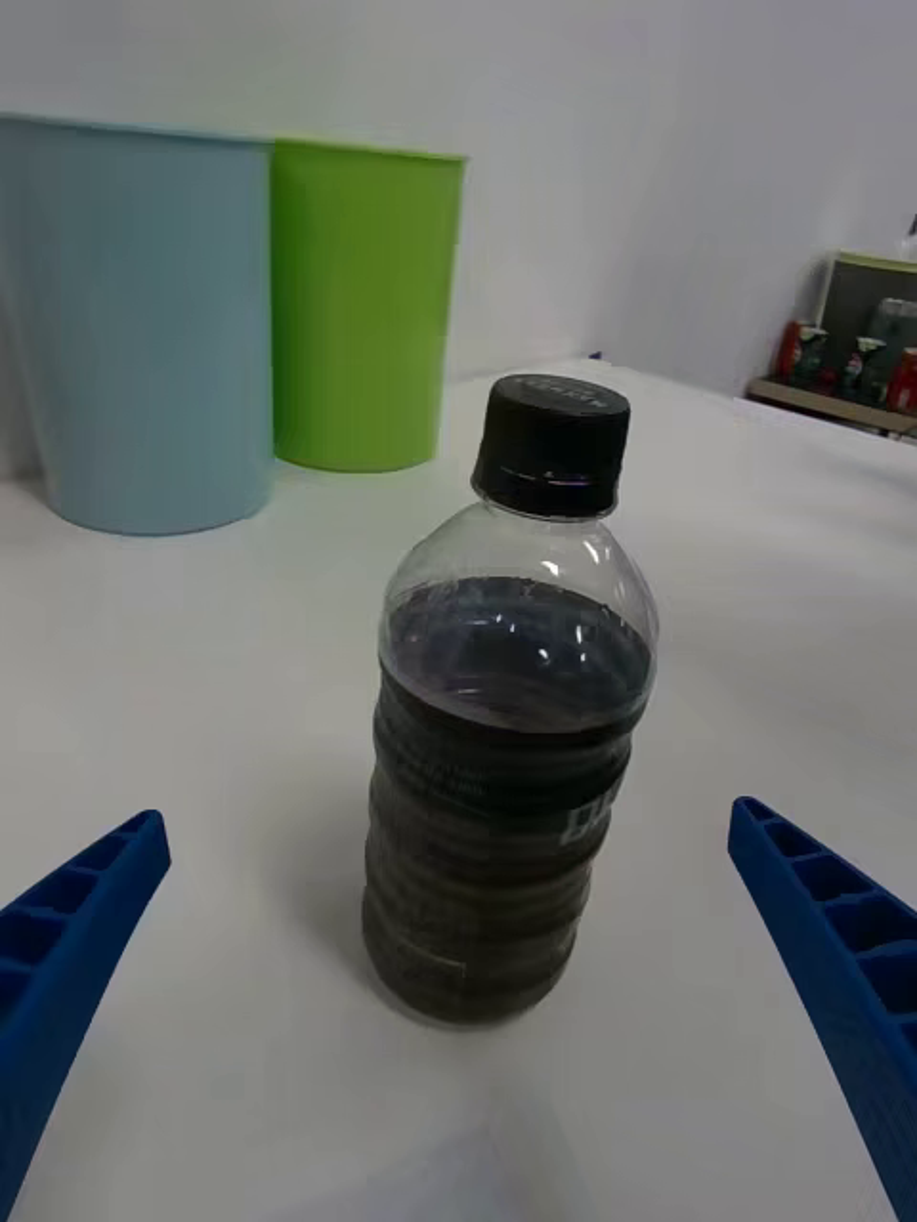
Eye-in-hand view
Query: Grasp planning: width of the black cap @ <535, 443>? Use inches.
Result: 1.1in
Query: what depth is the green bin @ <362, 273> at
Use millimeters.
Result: 511mm
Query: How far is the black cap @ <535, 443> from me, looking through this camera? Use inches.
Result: 5.8in
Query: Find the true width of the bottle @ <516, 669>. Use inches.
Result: 2.5in
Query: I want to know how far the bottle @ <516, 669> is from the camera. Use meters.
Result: 0.161m
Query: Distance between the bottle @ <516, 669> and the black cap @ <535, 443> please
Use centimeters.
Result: 4.7cm
